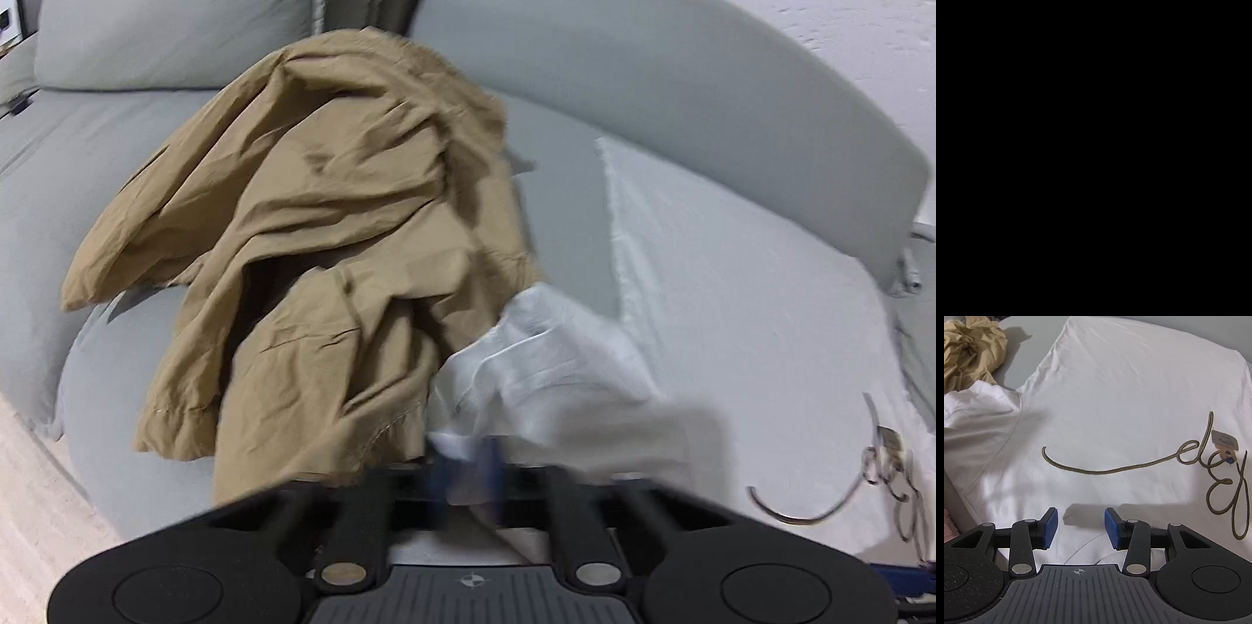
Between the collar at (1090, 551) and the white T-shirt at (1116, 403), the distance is 19.1 cm.
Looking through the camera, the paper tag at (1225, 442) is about 22.7 cm away.
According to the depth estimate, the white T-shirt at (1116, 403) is 25.5 cm from the camera.
